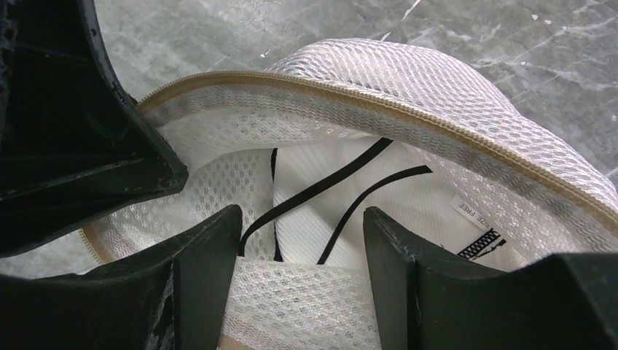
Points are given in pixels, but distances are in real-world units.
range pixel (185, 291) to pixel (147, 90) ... 153 millimeters
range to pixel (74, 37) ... 74 millimeters
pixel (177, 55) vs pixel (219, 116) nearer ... pixel (219, 116)
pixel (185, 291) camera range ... 86 millimeters
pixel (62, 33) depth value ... 72 millimeters
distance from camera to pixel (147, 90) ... 194 millimeters
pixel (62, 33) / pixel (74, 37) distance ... 2 millimeters
